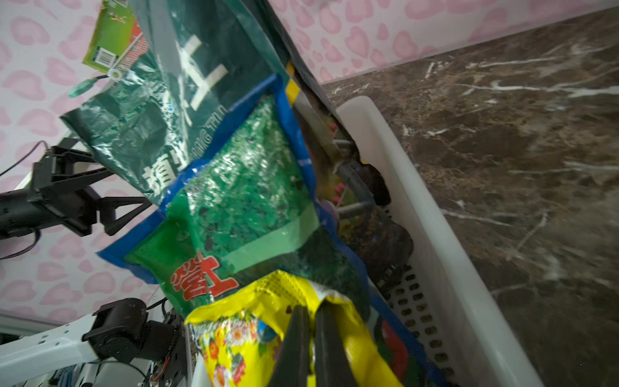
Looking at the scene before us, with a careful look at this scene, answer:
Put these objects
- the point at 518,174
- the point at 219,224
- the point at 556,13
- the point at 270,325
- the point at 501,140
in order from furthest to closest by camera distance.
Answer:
the point at 556,13 → the point at 501,140 → the point at 518,174 → the point at 219,224 → the point at 270,325

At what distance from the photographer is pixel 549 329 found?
158 mm

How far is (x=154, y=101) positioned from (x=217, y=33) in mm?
129

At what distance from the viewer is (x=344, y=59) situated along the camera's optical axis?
2.010 ft

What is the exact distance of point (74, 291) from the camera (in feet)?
2.042

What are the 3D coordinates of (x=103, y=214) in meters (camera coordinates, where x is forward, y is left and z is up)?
(0.350, 0.329, -0.030)

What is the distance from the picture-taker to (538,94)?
0.247 meters

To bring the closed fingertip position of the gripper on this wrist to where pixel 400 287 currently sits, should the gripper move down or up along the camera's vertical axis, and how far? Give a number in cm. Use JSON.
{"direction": "down", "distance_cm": 4.2}

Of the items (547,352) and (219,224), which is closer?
(219,224)

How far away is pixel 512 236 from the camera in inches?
7.80

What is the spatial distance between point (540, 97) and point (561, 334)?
9.11 inches

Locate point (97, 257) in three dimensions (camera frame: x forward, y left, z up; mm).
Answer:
(633, 614, -173)

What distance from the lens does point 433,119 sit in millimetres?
330

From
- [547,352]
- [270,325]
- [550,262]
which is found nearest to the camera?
[270,325]

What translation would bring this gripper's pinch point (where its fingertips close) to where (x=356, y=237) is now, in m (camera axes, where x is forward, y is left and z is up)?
(0.084, -0.040, 0.017)

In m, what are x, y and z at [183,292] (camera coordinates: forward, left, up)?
(0.170, 0.097, -0.071)

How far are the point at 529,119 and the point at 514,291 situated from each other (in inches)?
7.15

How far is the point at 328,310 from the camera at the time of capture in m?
0.087

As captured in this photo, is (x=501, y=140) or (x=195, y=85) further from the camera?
(x=501, y=140)

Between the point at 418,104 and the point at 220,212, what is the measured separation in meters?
0.380

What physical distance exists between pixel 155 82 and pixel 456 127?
36.0cm

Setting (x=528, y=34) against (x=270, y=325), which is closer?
(x=270, y=325)

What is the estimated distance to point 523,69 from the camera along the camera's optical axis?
0.908 ft

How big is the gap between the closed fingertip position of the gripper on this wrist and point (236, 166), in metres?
0.073

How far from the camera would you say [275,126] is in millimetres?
103

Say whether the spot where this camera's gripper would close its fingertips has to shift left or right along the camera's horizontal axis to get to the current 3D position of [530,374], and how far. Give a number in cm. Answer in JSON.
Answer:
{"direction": "right", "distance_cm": 10.1}
